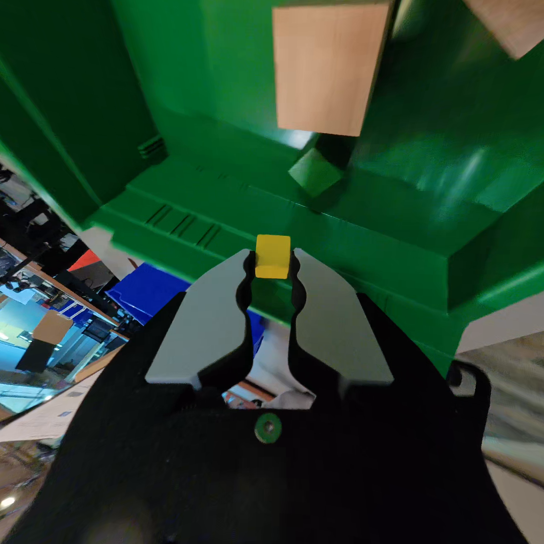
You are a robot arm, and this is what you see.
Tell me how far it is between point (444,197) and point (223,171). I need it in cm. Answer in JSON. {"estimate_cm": 16.9}
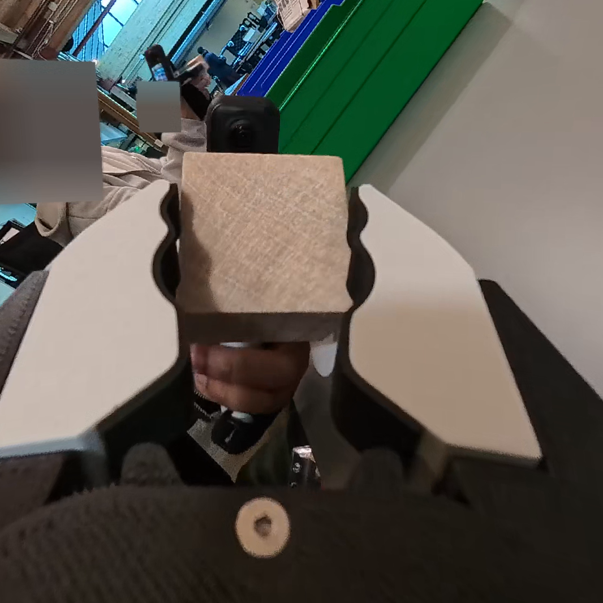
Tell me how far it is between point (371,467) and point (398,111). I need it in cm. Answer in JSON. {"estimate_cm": 44.4}
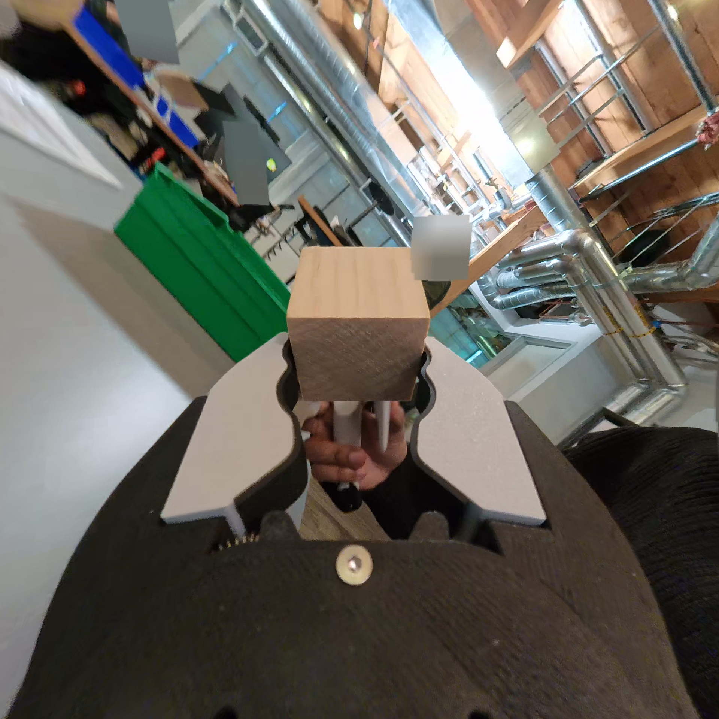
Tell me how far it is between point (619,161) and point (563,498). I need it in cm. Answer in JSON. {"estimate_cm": 330.3}
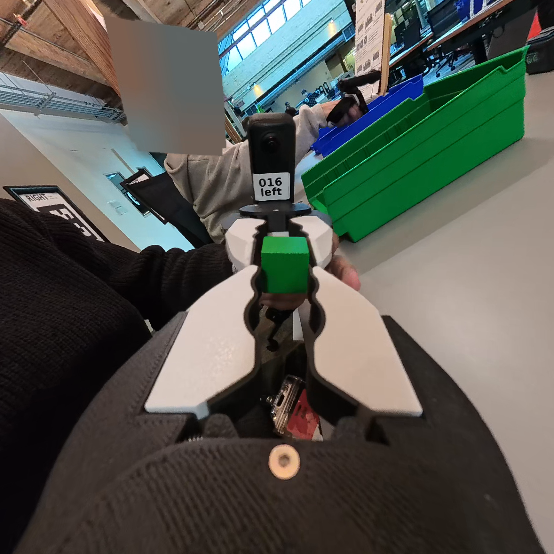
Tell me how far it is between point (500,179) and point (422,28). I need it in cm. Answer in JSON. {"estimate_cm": 626.1}
